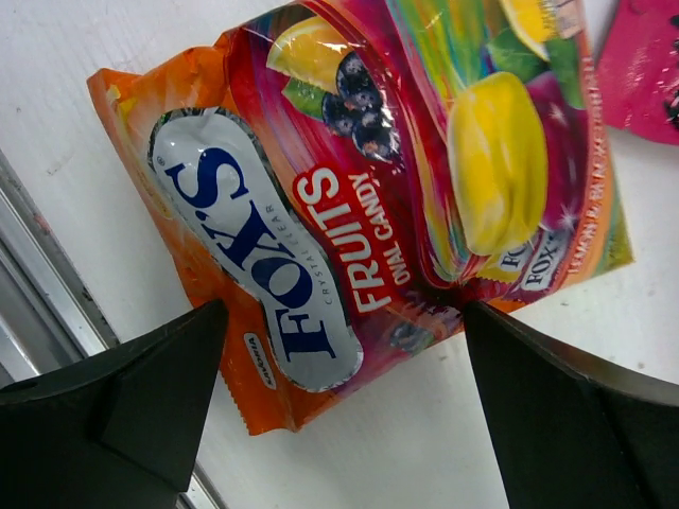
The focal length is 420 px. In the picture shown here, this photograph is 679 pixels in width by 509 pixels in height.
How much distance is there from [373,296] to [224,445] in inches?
3.86

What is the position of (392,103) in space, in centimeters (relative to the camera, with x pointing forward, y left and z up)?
(9.8, -1.0, 3.7)

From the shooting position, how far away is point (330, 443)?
169mm

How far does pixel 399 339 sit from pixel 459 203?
4.4 cm

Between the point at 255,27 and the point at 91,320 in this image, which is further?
the point at 91,320

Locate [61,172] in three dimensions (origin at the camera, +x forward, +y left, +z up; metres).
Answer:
(0.137, 0.096, 0.030)

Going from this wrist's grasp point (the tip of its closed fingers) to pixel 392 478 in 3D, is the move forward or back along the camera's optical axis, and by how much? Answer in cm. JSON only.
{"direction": "forward", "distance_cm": 2.6}

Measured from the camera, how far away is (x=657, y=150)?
6.40 inches

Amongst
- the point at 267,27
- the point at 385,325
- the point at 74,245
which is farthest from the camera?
the point at 74,245

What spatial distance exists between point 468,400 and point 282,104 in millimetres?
138

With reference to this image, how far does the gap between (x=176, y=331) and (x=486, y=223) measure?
0.09 m

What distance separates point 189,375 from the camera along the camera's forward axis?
0.376 ft

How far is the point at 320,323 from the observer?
0.378ft

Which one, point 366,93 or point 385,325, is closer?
point 366,93

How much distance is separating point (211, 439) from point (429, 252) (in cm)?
11.6

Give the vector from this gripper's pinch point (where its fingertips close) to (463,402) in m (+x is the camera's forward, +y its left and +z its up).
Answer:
(0.023, -0.049, -0.041)

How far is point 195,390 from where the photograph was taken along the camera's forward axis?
119mm

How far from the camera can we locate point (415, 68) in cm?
9.8

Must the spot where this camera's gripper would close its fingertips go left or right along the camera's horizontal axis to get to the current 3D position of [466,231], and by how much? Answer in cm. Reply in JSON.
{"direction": "right", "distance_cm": 3.2}

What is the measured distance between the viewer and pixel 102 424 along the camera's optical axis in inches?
2.95

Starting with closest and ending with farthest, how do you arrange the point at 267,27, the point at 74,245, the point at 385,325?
the point at 267,27 → the point at 385,325 → the point at 74,245

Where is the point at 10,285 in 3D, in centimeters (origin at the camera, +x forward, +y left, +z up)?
(14.0, 11.5, -0.8)

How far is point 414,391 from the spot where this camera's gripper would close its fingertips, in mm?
49

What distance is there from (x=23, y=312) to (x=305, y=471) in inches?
4.71

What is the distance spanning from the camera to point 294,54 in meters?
0.10

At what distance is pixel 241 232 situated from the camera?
107 mm

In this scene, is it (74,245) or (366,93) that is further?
(74,245)
